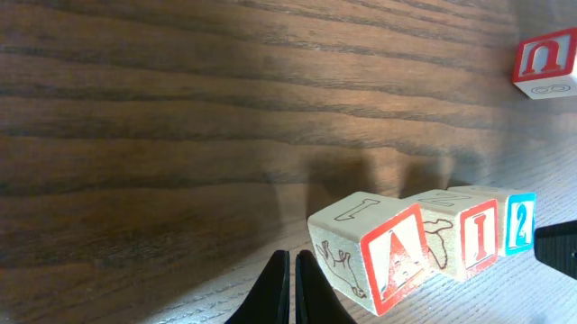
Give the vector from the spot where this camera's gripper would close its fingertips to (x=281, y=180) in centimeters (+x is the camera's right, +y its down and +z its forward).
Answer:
(-0.2, -2.7, 1.4)

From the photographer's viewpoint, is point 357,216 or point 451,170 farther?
point 451,170

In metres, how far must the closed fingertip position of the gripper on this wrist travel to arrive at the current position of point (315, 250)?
0.021

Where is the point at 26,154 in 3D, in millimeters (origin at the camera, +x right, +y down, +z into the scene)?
(-66, -2, 73)

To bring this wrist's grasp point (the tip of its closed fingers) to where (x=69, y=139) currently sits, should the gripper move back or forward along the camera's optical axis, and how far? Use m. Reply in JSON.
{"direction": "back", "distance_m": 0.019}

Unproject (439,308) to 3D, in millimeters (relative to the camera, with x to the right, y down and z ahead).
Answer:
(84, 83, 164)

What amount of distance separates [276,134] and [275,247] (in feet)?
0.137

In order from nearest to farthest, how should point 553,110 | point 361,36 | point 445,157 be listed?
point 361,36
point 445,157
point 553,110

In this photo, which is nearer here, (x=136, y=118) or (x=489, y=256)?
(x=136, y=118)

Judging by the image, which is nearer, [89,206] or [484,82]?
[89,206]

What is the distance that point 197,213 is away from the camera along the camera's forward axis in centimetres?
9.4

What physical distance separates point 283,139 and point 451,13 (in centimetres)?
12.3

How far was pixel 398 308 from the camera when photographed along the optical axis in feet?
0.479

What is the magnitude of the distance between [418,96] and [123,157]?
0.131 meters

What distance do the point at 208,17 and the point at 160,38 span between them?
17mm

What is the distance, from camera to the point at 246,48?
100 millimetres

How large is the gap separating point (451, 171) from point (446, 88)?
0.046 m

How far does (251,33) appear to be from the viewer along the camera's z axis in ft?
0.330

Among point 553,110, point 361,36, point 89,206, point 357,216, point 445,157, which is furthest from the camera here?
point 553,110

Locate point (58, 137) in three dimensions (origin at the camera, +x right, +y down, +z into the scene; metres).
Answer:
(-0.061, -0.007, 0.075)

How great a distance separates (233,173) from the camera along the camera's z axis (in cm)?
10.0

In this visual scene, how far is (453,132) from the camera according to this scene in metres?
0.162

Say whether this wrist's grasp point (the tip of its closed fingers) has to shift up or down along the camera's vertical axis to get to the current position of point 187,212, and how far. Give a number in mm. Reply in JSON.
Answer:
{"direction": "up", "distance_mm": 18}

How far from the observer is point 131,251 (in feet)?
0.279

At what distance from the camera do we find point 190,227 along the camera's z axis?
0.306 ft

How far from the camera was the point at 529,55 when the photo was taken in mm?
183
